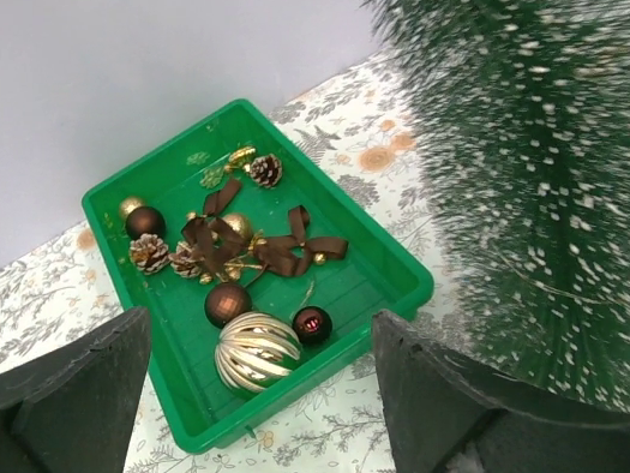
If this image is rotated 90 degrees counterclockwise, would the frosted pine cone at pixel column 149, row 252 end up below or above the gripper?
below
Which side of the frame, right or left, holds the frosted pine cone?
left
